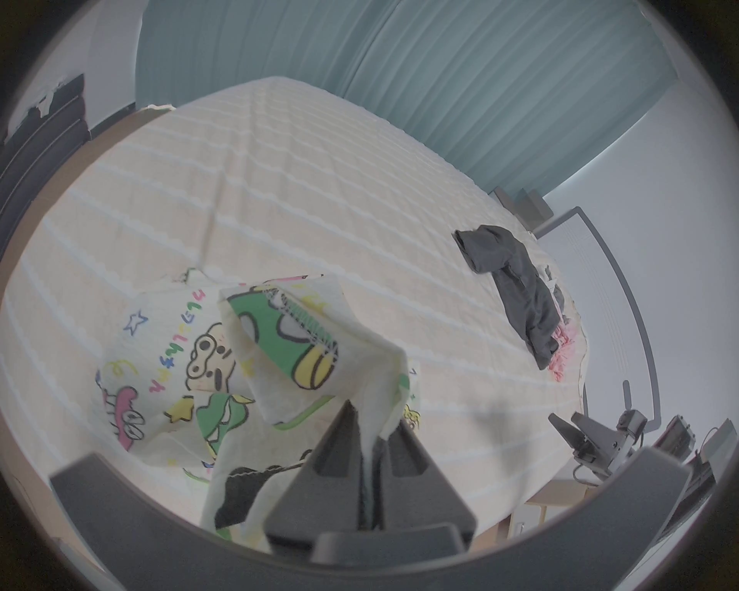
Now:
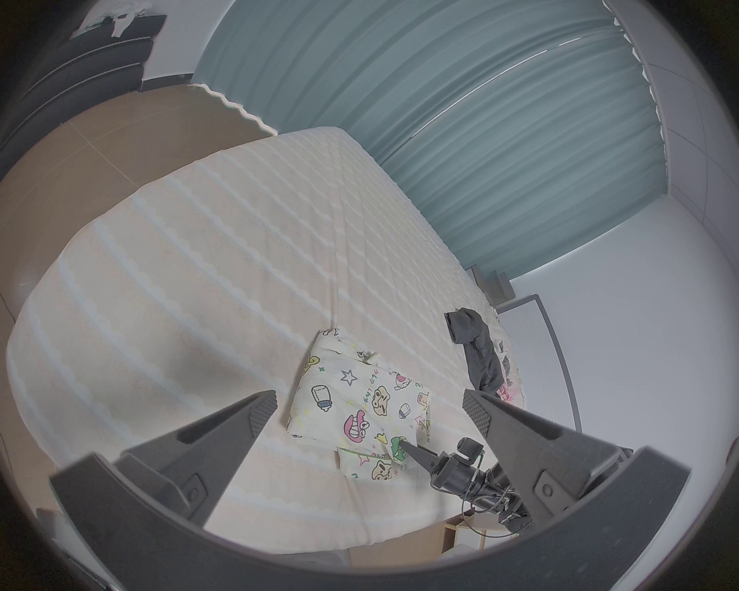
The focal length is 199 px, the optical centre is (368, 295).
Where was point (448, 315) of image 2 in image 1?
[458, 234]
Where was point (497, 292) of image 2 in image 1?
[531, 214]
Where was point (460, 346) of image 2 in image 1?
[486, 276]
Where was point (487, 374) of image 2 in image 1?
[535, 312]
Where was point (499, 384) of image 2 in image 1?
[553, 323]
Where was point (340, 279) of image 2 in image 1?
[227, 204]
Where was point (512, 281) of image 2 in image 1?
[545, 197]
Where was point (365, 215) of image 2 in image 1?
[298, 133]
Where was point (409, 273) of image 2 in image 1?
[378, 185]
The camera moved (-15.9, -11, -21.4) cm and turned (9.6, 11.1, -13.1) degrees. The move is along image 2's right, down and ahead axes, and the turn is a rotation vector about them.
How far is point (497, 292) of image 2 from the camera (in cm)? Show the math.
In image 1: (531, 214)
Lens distortion: too large to triangulate
Estimated depth ≈ 182.1 cm
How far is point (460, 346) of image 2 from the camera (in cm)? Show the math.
In image 1: (486, 276)
Lens distortion: too large to triangulate
Estimated depth ≈ 77.7 cm
